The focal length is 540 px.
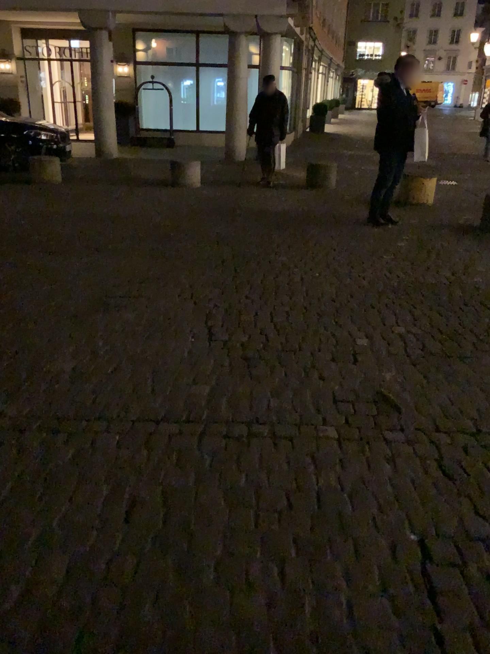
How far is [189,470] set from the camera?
196 centimetres

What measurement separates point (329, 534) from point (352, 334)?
165cm

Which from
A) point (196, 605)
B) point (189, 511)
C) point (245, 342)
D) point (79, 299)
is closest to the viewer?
point (196, 605)

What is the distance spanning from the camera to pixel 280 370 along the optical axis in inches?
108

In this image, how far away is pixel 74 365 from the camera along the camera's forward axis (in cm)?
270

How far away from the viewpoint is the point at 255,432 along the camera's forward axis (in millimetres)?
2213

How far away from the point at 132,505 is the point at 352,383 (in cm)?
127

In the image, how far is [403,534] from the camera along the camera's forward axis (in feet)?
5.59

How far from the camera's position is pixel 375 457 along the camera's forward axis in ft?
6.81

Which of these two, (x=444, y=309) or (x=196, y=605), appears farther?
(x=444, y=309)

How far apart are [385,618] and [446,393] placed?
137 cm

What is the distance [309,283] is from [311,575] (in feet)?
8.99

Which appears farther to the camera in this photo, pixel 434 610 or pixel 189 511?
pixel 189 511

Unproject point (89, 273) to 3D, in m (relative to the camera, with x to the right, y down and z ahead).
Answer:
(-1.18, -0.36, 4.16)

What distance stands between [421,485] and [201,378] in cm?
113

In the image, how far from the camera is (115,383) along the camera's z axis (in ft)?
8.36

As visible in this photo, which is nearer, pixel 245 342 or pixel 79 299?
pixel 245 342

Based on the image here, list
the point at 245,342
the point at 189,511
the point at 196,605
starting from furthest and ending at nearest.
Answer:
1. the point at 245,342
2. the point at 189,511
3. the point at 196,605

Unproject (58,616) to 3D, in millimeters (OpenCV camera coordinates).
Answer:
(-474, 757, 1390)

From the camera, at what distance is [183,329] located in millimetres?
3182

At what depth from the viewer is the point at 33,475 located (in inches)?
74.9

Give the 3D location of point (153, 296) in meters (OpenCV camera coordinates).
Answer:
(-0.62, -0.16, 3.70)

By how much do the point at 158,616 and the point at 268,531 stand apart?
43cm
